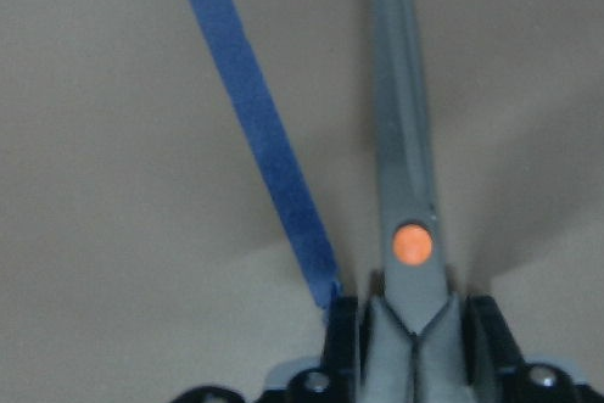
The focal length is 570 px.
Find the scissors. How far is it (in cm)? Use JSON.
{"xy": [429, 351], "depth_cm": 14.3}
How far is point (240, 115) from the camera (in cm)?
14.5
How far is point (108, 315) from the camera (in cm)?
15.2
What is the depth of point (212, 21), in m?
0.141
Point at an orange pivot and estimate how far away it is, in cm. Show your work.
Location: (412, 241)
Edges: (413, 223), (413, 266)
Size in pixels = 266 - 223 = 43 px
Real size ≈ 1.1 cm
Depth = focal length × real size / size in pixels = 570 × 1.1 / 43 = 14.6 cm
